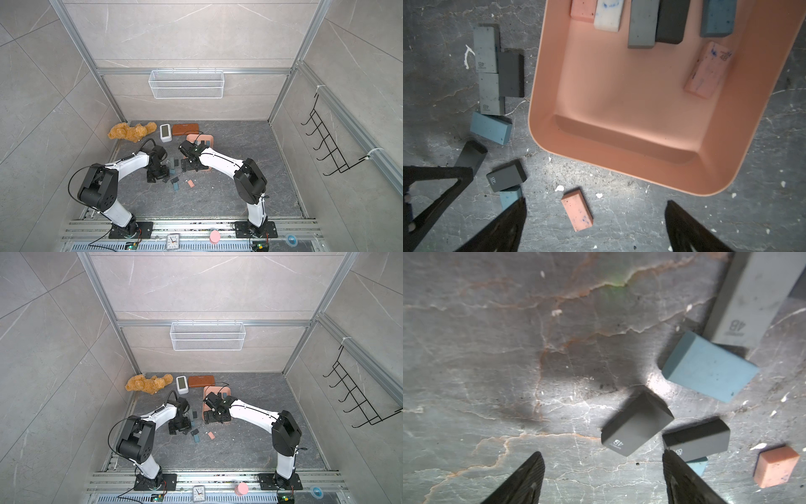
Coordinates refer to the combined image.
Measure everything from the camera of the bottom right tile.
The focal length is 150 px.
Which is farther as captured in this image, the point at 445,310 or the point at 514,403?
the point at 514,403

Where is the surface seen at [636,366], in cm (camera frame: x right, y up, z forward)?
(1.8, 0.6, 8.6)

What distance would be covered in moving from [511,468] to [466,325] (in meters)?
0.11

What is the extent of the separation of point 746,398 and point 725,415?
1.7 centimetres

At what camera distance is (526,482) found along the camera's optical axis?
77 millimetres

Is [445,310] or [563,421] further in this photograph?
[563,421]

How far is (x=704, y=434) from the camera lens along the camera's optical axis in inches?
4.25

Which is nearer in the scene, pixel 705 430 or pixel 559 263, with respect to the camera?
pixel 559 263

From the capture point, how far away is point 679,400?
101 millimetres

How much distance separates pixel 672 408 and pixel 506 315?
0.11 meters

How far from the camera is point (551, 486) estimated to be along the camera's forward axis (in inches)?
5.62

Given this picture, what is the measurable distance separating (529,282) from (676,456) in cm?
11.0

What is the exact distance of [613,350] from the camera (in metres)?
0.08

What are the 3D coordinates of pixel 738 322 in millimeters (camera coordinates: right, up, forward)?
(60, 23, 68)

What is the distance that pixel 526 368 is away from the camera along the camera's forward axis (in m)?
0.08

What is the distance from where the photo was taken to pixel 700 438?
0.352 feet

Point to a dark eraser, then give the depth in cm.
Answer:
(636, 427), 9.6 cm

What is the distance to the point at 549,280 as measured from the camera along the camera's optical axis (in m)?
0.06
